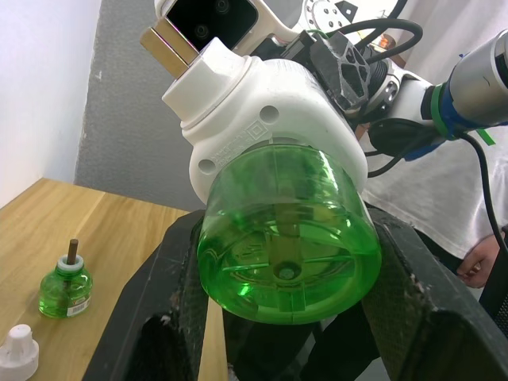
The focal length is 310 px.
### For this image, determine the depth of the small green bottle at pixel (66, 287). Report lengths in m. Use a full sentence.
The small green bottle at pixel (66, 287) is at a depth of 0.268 meters.

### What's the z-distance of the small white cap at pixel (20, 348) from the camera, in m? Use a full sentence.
Looking through the camera, the small white cap at pixel (20, 348) is about 0.216 meters away.

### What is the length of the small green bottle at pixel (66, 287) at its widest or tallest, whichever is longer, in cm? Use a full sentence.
End to end, the small green bottle at pixel (66, 287) spans about 7.1 centimeters.

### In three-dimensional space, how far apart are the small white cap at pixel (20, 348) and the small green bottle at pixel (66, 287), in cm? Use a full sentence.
The 3D distance between the small white cap at pixel (20, 348) and the small green bottle at pixel (66, 287) comes to 5.8 centimeters.

